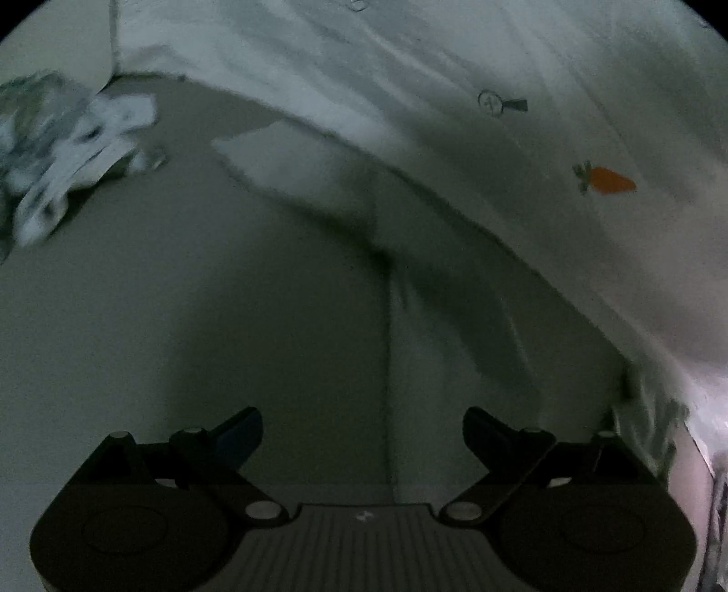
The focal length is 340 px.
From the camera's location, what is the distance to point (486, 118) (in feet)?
0.938

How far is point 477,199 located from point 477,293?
0.134 metres

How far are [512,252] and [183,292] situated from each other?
32.8 centimetres

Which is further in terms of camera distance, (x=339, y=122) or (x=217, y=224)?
(x=339, y=122)

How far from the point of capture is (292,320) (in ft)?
0.756

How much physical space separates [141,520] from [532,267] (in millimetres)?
398

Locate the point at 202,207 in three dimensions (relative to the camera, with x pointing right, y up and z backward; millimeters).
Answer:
(-137, 104, -253)

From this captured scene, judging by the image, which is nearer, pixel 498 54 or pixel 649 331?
pixel 498 54

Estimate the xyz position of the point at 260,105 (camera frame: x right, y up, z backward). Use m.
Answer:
(-0.135, 0.291, -0.358)

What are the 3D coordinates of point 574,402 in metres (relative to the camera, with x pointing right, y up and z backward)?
(0.196, -0.067, -0.269)

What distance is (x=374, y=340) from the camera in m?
0.243

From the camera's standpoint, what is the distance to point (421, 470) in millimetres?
202

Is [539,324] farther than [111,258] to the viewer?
Yes

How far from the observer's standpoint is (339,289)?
25.5 cm

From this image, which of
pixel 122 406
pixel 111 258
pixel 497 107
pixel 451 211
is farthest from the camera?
pixel 451 211

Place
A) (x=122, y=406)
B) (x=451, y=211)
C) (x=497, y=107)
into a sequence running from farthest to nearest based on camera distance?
(x=451, y=211)
(x=497, y=107)
(x=122, y=406)

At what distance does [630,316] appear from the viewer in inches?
13.39

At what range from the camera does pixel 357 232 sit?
29.1 centimetres

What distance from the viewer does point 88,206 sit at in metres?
0.217

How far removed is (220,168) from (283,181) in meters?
0.066

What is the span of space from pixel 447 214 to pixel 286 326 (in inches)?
8.72

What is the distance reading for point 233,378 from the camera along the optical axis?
199mm

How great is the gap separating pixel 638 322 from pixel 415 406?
346 mm
